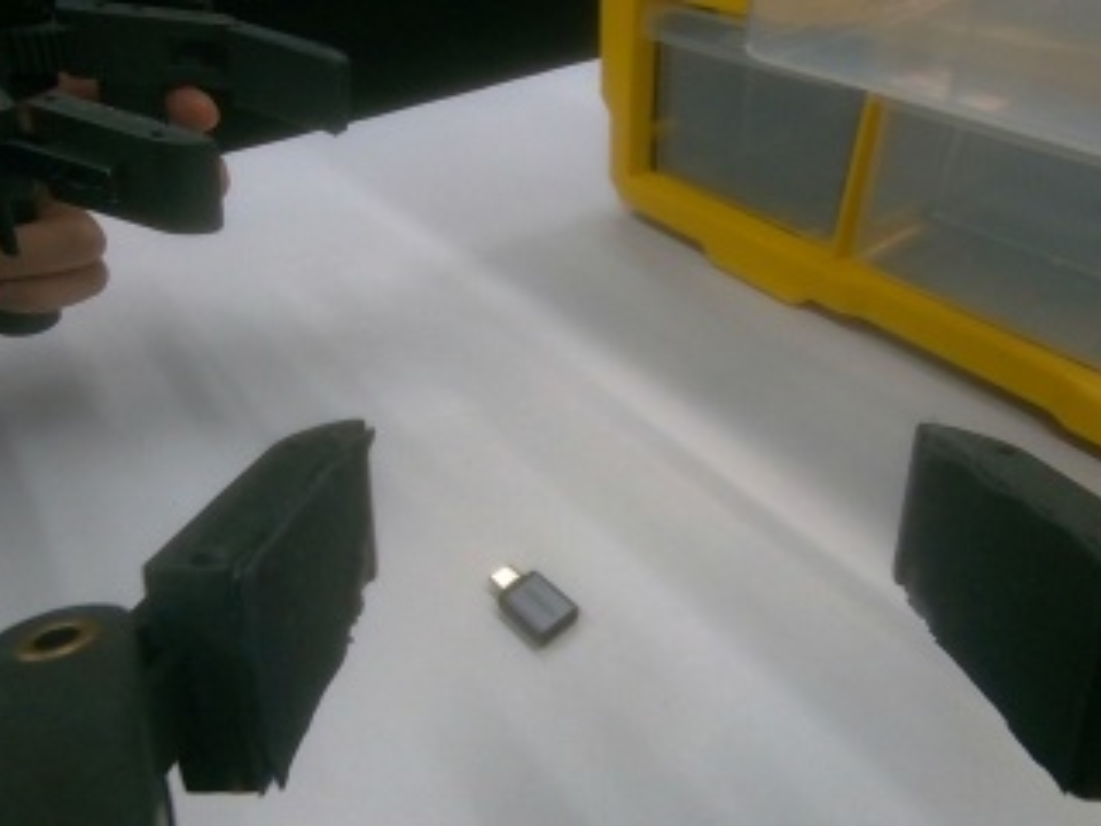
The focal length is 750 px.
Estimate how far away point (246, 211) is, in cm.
41.5
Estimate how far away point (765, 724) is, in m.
0.186
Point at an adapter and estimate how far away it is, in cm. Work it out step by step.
Pixel: (538, 604)
Endpoints: (508, 622), (549, 580)
Span in pixels = √((549 - 508)² + (622 - 580)²) = 59 px
Actual span ≈ 1.6 cm
Distance = focal length × actual span / span in pixels = 750 × 1.6 / 59 = 20.3 cm
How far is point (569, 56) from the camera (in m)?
0.619
